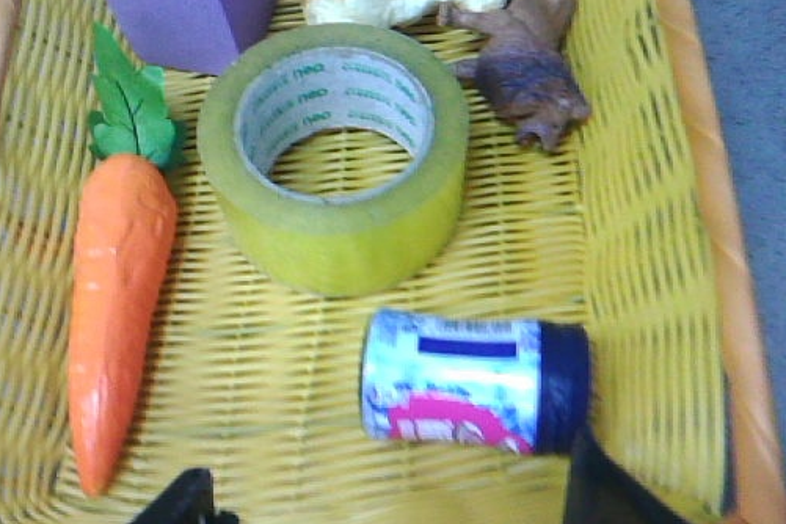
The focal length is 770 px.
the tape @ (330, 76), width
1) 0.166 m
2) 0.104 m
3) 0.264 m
2)
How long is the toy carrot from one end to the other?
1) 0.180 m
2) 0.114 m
1)
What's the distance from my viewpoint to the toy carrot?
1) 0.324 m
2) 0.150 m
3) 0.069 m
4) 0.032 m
1)
